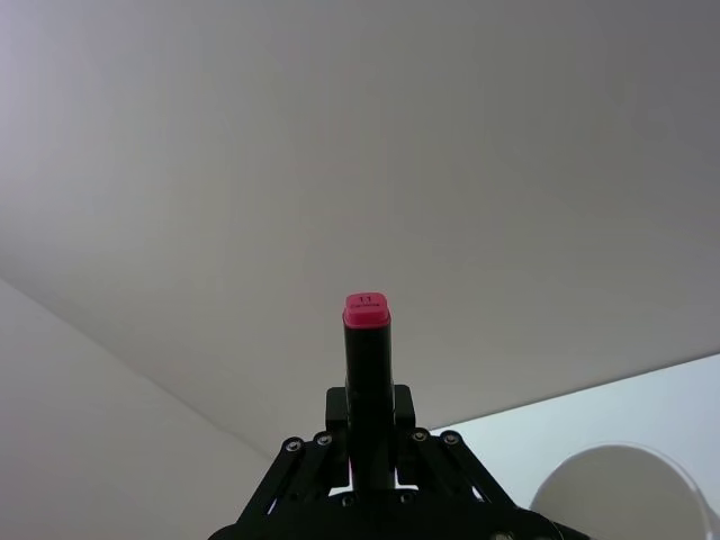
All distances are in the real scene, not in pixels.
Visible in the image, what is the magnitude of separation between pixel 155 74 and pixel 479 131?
242mm

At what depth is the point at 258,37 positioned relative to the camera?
0.28 m

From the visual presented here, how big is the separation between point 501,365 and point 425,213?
0.608 ft

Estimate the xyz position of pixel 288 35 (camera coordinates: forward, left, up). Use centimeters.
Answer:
(27.2, 4.2, 14.5)

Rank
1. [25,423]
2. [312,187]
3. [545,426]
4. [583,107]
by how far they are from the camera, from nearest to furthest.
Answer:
[583,107], [312,187], [545,426], [25,423]

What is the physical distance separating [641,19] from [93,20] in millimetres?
347

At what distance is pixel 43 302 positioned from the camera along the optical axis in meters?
0.76

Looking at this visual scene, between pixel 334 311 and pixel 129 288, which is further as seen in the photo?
pixel 129 288

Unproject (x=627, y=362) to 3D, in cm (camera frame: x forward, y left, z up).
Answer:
(36.4, -22.3, -7.6)

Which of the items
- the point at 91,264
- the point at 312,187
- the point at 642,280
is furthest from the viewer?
the point at 91,264

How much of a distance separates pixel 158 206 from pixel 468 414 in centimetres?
40.8

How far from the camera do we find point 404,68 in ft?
0.85

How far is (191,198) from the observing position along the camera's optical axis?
419 mm

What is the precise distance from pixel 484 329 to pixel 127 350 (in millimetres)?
654

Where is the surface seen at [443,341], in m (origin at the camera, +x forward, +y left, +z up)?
(0.433, -0.085, -0.069)

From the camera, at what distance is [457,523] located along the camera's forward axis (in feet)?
0.32

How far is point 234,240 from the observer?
44.0cm

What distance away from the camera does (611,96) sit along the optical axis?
0.759 feet

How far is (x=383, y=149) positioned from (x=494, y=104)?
80mm

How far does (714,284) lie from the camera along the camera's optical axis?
0.29 meters

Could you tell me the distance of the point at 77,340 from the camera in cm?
76.2

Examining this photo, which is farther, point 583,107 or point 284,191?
point 284,191

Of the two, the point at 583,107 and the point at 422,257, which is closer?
the point at 583,107
